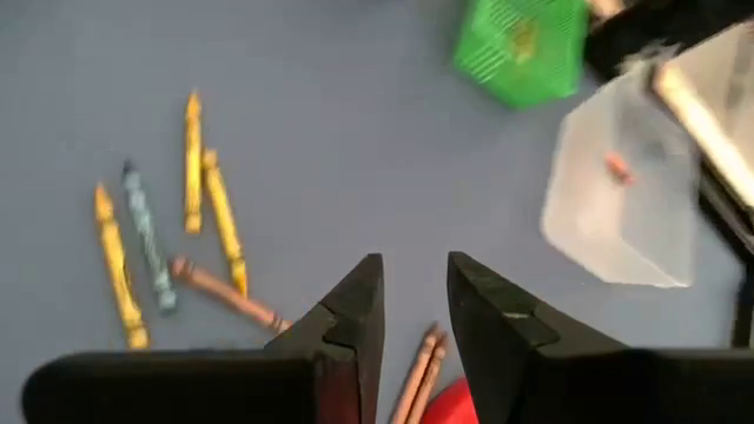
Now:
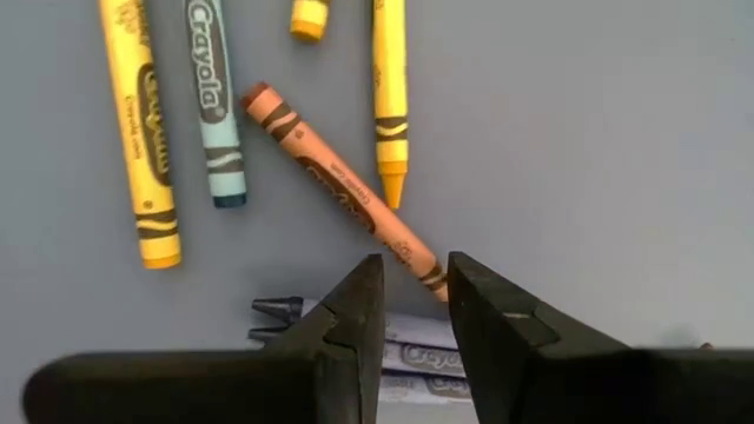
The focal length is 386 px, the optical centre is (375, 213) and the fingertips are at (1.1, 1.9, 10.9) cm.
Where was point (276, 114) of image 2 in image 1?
[185, 266]
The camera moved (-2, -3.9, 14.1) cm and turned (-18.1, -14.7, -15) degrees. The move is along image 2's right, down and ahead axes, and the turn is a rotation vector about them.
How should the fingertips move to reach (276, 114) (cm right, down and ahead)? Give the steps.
Same point in image 1: (185, 266)
Lens distortion: small
Without the rotation = (185, 266) rotated by (18.1, 14.7, 15) degrees = (302, 109)
Shift in x = 302 - 276 = 26 px
Pixels from centre = 302 - 375 = -73 px
Depth = (focal length · move right - pixels from centre · move ahead) / shift = (386 · (-2) - (-73) · 14.1) / 26 = (-772 - (-1029.3)) / 26 = 257.3 / 26 = 9.9 cm
Right of the camera = (x - centre x) · depth / focal length = (276 - 375) · 9.9 / 386 = -2.5 cm
Down from the camera = (y - centre y) · depth / focal length = (114 - 213) · 9.9 / 386 = -2.5 cm
Offset = (right, down, depth) - fingertips = (-2.5, -2.5, 9.9) - (1.1, 1.9, 10.9) = (-3.6, -4.4, -1.0) cm
Between the fingers? no
